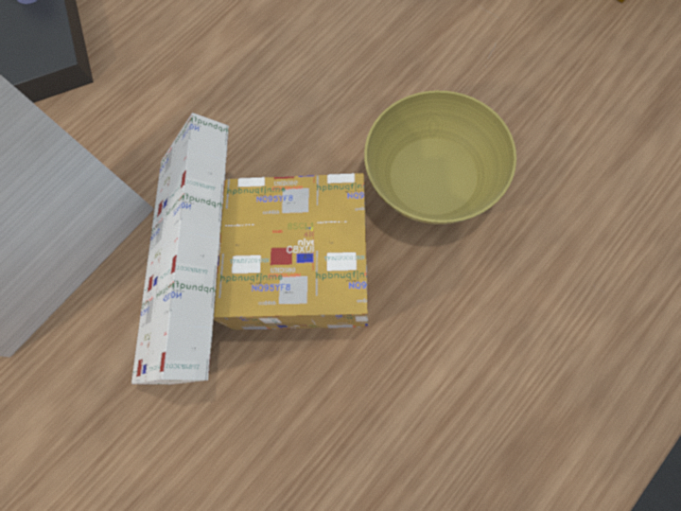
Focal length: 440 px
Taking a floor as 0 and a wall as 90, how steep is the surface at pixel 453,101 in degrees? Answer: 73°
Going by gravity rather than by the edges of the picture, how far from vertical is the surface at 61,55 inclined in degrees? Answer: 90°
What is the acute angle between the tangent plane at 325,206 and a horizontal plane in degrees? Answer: 0°
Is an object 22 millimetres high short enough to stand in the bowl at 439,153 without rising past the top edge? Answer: yes
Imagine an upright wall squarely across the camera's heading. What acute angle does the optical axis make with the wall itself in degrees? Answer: 19°
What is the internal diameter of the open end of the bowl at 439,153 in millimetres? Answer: 102 millimetres
